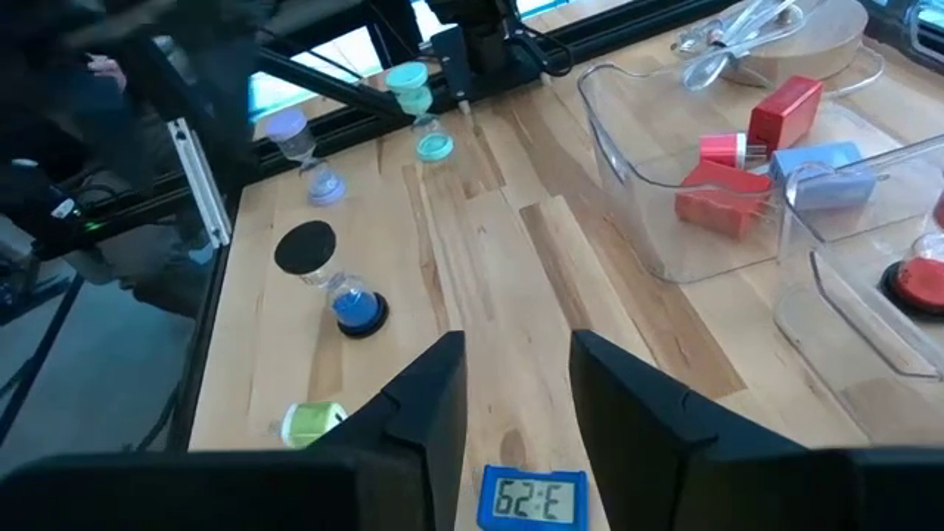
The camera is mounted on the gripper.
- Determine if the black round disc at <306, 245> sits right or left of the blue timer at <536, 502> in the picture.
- left
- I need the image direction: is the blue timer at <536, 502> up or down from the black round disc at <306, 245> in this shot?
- down
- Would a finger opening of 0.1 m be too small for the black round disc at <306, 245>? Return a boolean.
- false
